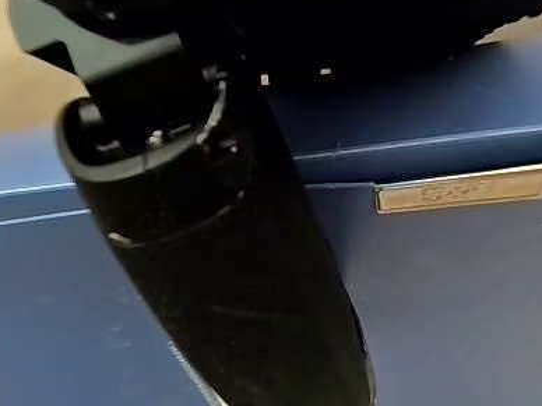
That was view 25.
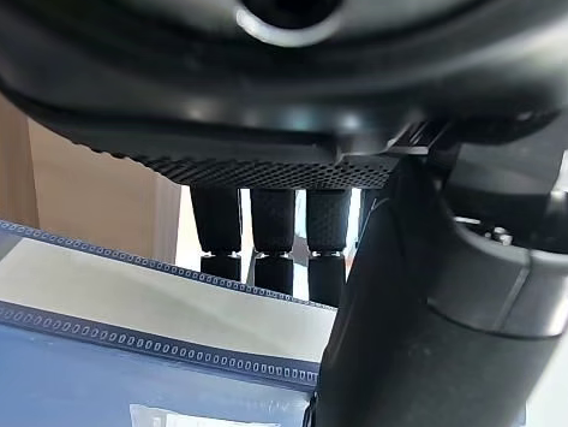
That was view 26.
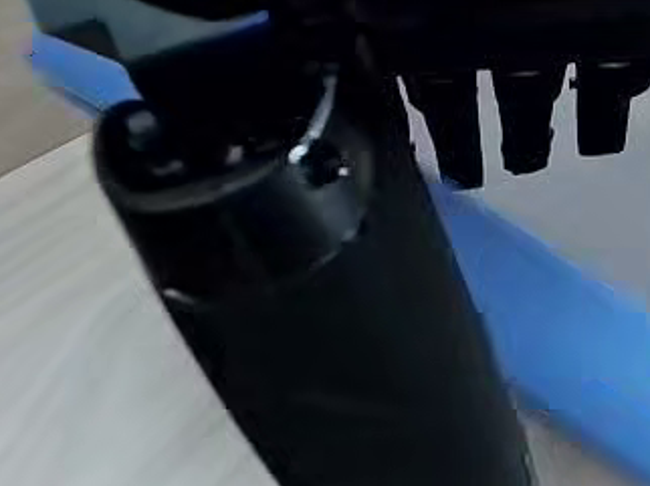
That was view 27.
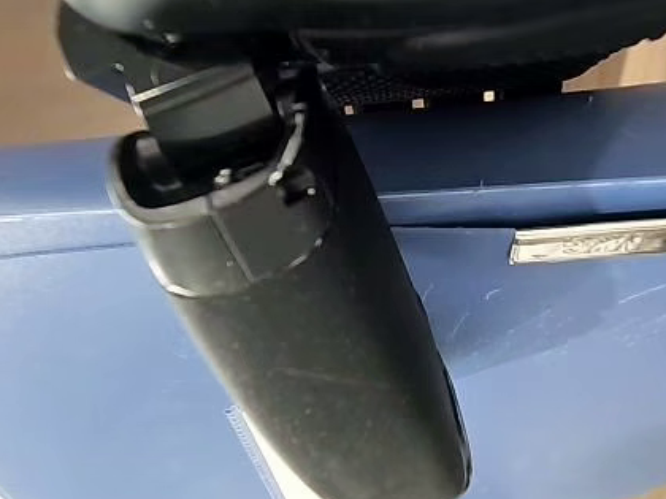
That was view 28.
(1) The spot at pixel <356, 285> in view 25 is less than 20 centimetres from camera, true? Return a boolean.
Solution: true
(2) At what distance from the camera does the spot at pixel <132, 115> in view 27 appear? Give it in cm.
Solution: 6.6
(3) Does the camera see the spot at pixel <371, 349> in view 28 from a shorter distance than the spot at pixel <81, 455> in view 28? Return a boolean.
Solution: true
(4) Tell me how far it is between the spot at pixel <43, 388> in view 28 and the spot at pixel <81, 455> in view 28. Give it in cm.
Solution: 2.8
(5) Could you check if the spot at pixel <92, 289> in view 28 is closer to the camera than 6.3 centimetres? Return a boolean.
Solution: false
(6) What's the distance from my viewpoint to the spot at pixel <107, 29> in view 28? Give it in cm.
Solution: 5.9
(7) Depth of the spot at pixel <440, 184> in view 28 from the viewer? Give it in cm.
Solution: 9.2
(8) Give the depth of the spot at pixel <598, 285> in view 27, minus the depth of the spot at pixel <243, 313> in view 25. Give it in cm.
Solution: 2.8
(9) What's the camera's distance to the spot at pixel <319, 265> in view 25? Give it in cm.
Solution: 7.5
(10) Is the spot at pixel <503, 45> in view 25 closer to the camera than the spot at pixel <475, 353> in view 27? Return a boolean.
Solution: false
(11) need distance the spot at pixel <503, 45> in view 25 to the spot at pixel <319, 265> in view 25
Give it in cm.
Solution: 7.9
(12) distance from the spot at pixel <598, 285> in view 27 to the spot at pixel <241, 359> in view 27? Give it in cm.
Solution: 6.8
